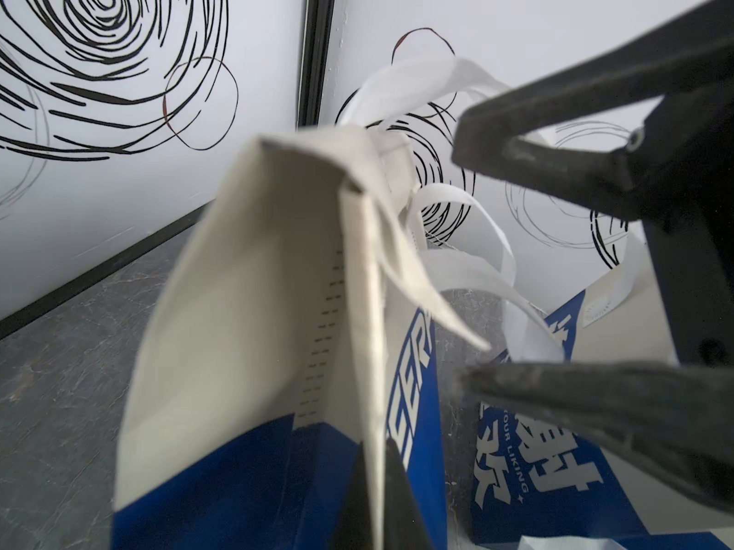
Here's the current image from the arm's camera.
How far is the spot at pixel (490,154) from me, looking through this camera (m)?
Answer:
0.086 meters
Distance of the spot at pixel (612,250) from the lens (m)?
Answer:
0.492 meters
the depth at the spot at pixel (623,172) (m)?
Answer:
0.098 meters
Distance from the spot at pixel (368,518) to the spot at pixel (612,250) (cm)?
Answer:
59.6 centimeters
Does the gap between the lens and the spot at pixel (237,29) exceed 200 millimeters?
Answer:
Yep
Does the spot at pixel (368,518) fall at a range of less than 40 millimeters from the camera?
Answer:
Nope
